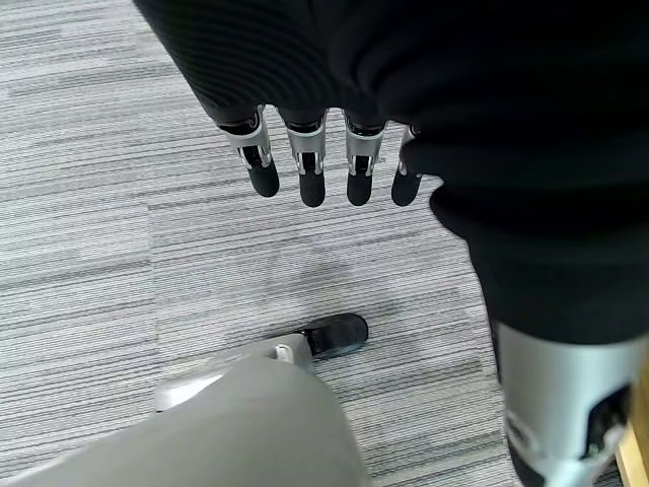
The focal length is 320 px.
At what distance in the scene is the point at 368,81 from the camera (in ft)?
0.210

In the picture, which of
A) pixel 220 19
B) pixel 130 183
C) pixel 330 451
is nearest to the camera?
pixel 220 19

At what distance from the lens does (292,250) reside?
0.566 m

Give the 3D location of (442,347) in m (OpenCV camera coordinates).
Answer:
(0.194, 0.150, 0.557)

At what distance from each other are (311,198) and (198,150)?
483 mm

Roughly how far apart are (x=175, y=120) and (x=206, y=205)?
179 mm

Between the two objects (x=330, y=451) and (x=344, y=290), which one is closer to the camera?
(x=330, y=451)

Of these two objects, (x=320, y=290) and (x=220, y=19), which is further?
(x=320, y=290)

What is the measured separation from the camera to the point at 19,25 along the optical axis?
611 mm

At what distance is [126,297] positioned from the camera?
533 mm

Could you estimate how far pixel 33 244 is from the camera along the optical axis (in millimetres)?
538

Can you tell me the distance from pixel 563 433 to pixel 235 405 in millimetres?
154

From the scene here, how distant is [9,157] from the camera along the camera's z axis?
0.560m

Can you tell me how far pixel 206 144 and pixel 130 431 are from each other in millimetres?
553

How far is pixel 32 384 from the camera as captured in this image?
1.637 ft

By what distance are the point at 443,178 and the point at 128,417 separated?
2.014 ft

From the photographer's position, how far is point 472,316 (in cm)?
57.0

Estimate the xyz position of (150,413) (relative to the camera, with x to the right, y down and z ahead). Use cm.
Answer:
(-28.7, 24.0, 50.4)

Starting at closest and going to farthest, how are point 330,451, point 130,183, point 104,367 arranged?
point 330,451 → point 104,367 → point 130,183

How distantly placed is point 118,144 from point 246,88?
638mm

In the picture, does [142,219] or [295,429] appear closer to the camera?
[295,429]

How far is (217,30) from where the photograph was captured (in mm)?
67

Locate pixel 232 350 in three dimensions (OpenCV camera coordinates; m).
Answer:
(-0.165, 0.148, 0.528)
